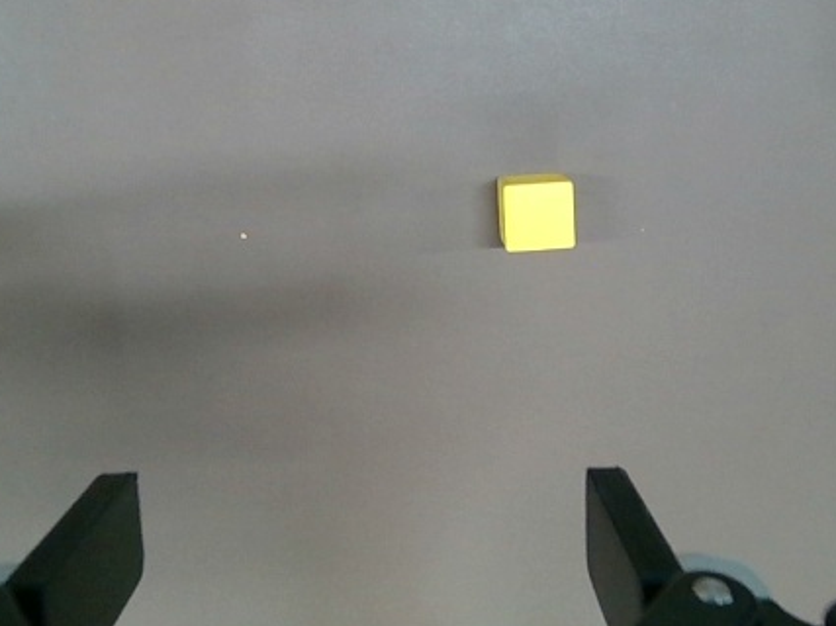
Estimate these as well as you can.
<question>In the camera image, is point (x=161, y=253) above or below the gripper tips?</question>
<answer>In the camera image, point (x=161, y=253) is above the gripper tips.</answer>
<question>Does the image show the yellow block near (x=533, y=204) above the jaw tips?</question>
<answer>Yes.</answer>
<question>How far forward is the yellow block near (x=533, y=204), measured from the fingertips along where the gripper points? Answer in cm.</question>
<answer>Along the gripper's pointing direction, the yellow block near (x=533, y=204) lies ahead of the fingertips by 38.3 cm.</answer>
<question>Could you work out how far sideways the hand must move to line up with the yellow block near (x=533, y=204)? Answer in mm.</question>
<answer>In the left-right direction, the yellow block near (x=533, y=204) is displaced from the claw by 100 mm to the right.</answer>
